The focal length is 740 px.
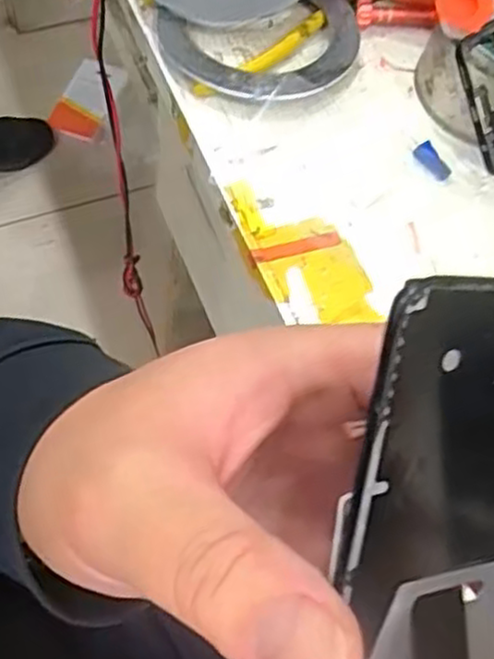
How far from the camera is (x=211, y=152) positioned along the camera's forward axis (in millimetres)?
415

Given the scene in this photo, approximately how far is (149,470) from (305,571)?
40 millimetres

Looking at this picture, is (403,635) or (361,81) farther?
(361,81)

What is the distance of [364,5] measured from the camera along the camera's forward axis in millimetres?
459

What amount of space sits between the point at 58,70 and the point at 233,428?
1.58 meters

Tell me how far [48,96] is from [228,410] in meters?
1.61

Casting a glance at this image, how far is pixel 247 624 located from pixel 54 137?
1.32 meters

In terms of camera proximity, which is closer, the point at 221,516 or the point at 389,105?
the point at 221,516

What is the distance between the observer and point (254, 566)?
142 mm

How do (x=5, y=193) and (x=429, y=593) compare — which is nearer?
(x=429, y=593)

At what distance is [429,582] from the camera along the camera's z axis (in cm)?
15.7

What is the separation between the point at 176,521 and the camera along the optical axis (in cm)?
15.1

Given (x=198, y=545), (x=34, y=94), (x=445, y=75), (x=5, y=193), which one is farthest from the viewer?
(x=34, y=94)

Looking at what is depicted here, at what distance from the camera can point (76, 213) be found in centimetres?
133.6

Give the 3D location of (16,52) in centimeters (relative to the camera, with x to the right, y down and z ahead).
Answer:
(-50.2, -60.4, 152.8)

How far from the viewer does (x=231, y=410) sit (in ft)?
0.60

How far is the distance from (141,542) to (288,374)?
0.06 metres

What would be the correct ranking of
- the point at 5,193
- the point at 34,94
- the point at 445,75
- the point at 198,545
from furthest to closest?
the point at 34,94 > the point at 5,193 > the point at 445,75 > the point at 198,545

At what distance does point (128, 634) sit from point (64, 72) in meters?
1.44

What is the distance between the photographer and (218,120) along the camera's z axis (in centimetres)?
42.5

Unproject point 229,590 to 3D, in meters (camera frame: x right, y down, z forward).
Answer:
(-0.004, 0.048, 0.140)

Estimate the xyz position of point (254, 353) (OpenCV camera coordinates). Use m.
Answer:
(0.001, 0.006, 0.191)

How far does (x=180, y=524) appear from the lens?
150 mm
